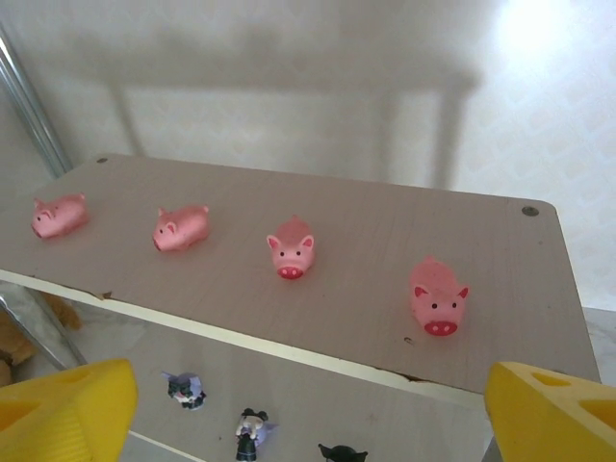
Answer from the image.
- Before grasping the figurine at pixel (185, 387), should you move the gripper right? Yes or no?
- No
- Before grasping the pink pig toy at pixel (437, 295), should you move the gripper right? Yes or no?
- Yes
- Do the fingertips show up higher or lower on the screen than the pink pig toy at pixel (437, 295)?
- Lower
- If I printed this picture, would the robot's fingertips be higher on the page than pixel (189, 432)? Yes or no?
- Yes
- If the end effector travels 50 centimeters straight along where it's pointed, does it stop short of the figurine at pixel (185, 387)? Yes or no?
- No
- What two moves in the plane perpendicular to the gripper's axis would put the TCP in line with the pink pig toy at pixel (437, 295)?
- Right 7.2 centimeters; down 5.0 centimeters
